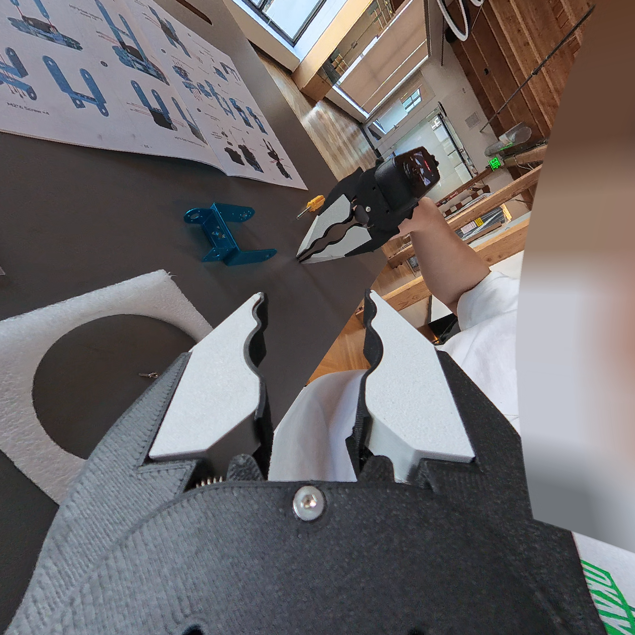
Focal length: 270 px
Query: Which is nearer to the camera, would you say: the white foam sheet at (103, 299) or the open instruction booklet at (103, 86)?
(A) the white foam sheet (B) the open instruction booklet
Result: A
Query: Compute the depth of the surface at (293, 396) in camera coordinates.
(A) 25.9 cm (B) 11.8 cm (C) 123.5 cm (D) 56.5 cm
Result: A
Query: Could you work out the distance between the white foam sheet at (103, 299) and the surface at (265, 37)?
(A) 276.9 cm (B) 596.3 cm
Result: B
